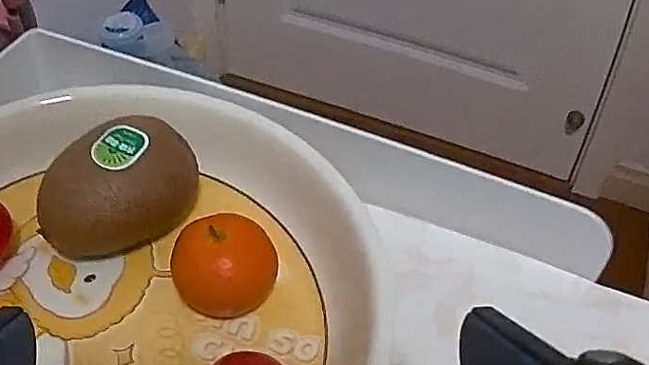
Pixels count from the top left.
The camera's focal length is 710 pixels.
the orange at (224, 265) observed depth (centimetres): 23.8
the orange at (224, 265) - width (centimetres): 3.7
